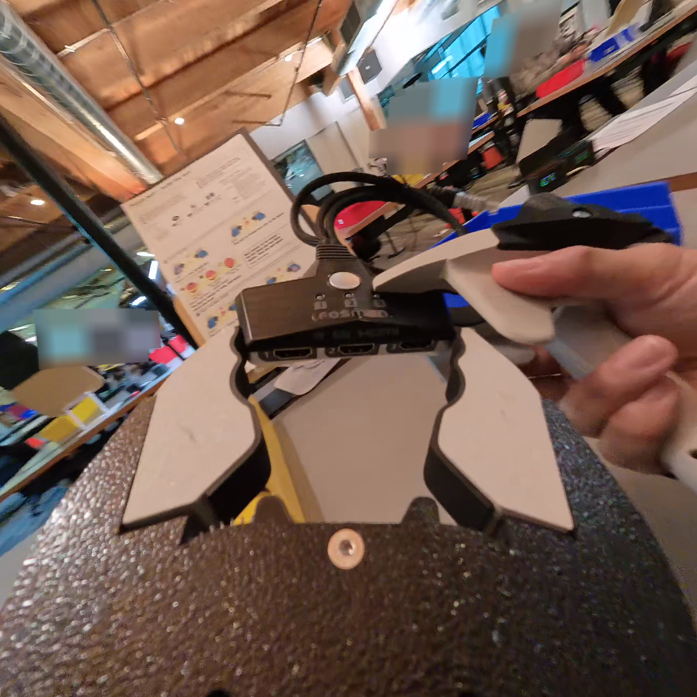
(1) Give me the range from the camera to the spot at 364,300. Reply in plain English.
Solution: The spot at 364,300 appears at a camera distance of 0.130 m.
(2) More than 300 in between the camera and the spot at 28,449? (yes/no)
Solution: No
